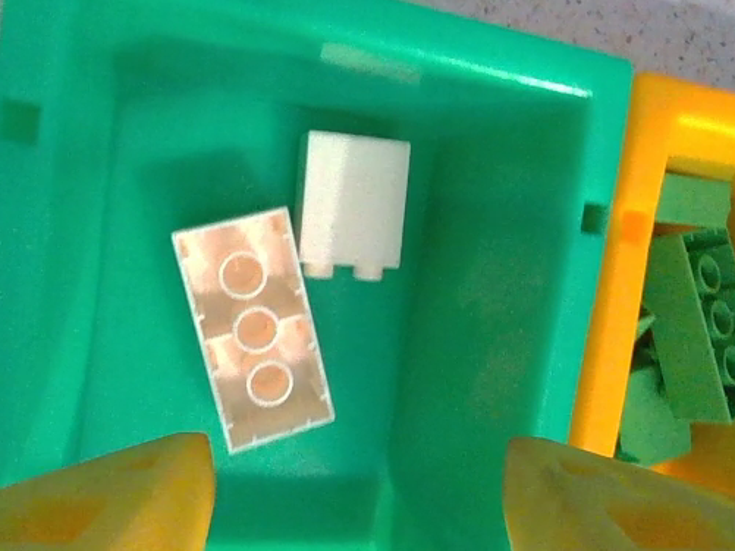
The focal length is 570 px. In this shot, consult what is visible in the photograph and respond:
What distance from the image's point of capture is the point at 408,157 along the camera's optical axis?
17.2 centimetres

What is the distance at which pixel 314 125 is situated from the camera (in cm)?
17.6

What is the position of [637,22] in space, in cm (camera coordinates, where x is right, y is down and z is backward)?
(10.1, -9.5, -21.3)

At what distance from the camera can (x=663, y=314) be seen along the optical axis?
0.649ft

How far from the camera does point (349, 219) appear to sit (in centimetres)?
16.8

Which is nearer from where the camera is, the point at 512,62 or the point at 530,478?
the point at 530,478

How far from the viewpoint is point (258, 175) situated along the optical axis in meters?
0.174

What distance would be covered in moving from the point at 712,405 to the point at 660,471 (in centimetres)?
5.8

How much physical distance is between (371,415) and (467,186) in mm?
84

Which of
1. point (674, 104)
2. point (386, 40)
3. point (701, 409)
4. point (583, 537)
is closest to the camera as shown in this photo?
point (583, 537)

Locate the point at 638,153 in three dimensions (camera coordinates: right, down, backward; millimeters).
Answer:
(58, -26, -124)

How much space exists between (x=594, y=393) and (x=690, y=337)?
0.086 m

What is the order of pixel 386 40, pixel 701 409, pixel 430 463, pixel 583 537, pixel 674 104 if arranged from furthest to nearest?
pixel 701 409 > pixel 430 463 > pixel 674 104 > pixel 386 40 > pixel 583 537

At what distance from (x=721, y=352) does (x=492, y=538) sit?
116 millimetres

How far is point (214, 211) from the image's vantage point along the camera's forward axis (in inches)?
6.76

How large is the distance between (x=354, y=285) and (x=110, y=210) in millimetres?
78

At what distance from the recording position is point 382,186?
17.0cm

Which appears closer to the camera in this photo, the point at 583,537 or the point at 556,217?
the point at 583,537

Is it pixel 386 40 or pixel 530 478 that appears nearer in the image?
pixel 530 478

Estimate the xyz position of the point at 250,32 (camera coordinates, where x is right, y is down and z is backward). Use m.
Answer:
(-0.022, -0.045, -0.104)

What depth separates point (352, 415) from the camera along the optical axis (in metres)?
0.194

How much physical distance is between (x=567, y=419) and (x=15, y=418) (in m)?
0.108

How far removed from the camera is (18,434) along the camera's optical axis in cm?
9.5
